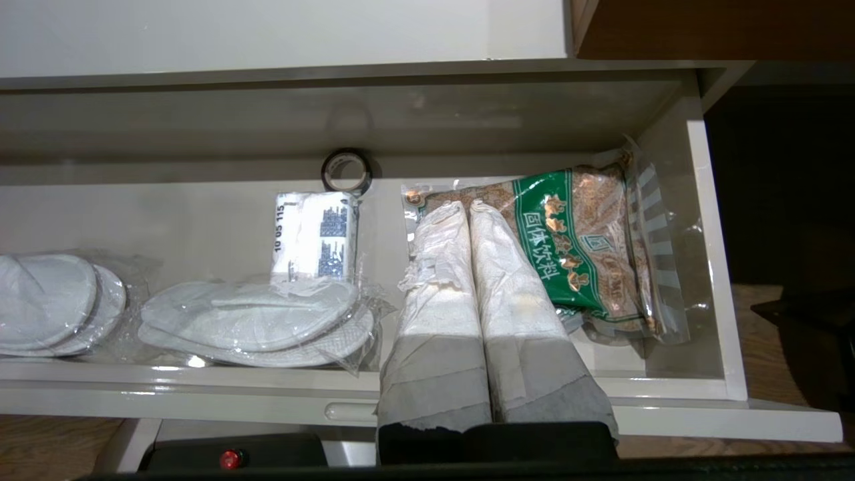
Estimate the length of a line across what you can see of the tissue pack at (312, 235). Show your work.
Actual size: about 9.3 cm
Endpoints: (274, 234), (357, 238)
Size in pixels = sqrt((357 - 274)^2 + (238 - 234)^2) = 83 px
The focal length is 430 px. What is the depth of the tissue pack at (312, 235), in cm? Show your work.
Distance = focal length * actual size / size in pixels = 430 * 9.3 / 83 = 48.2 cm
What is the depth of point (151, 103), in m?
0.41
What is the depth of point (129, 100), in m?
0.41
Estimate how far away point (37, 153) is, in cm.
56.1
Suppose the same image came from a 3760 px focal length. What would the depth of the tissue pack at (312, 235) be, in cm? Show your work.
Distance = focal length * actual size / size in pixels = 3760 * 9.3 / 83 = 421.3 cm
